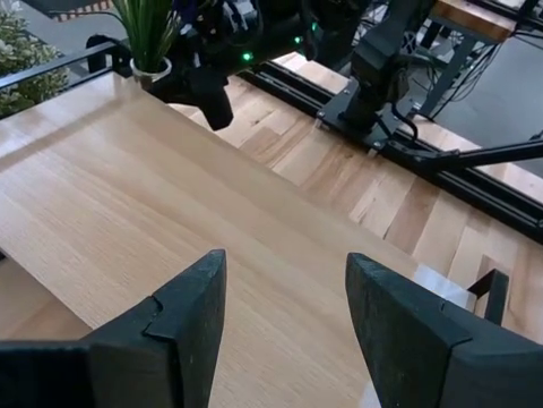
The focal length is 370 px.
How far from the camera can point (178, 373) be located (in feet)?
0.201

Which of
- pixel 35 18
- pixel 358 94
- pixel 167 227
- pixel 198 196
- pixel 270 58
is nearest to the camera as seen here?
pixel 167 227

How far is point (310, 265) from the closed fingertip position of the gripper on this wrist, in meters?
0.176

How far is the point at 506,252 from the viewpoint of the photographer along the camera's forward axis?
0.554m

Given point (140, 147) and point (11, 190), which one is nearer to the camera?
point (11, 190)

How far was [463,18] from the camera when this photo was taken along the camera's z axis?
137.6 cm

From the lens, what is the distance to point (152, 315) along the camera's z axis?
0.215 ft

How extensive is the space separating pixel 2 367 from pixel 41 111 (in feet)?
1.176

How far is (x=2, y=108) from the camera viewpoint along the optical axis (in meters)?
0.325

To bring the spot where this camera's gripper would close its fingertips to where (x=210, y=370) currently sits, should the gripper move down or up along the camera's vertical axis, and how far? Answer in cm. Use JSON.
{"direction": "down", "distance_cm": 2.0}

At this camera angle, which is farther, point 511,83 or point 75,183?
point 511,83

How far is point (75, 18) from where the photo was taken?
2375mm

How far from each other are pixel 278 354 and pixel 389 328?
6.67 inches

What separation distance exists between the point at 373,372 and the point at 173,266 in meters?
0.193

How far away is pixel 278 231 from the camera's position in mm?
297

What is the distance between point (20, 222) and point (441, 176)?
58.5cm

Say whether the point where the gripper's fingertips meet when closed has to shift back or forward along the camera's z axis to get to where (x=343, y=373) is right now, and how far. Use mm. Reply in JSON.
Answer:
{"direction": "forward", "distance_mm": 124}

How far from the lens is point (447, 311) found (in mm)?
71

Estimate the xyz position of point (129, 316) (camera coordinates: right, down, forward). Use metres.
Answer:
(-0.026, 0.020, 0.065)

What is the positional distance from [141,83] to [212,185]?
159mm

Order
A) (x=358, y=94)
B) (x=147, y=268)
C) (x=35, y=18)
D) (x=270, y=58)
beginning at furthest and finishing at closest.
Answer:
(x=35, y=18) → (x=358, y=94) → (x=270, y=58) → (x=147, y=268)

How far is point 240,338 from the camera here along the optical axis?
0.234 meters

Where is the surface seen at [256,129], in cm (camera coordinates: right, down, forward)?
(-2.6, -12.4, 61.4)

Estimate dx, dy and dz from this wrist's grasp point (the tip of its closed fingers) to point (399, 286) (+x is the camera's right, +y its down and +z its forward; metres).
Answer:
(0.023, -0.002, -0.027)

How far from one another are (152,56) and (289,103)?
1.154 feet

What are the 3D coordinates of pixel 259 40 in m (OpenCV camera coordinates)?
(-0.013, -0.171, 0.384)

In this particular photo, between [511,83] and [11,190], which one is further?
[511,83]
